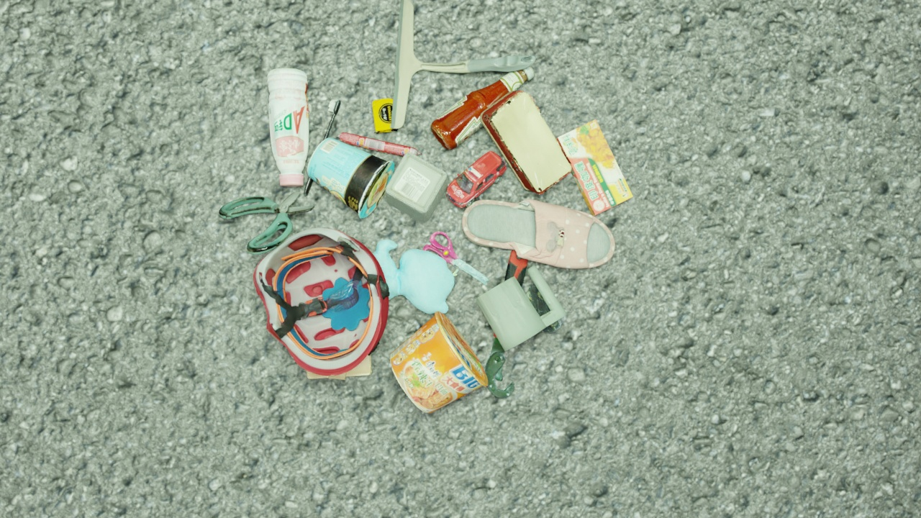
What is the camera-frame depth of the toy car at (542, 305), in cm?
116.9
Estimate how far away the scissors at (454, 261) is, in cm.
117.7
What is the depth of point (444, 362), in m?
1.054
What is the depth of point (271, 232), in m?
1.099
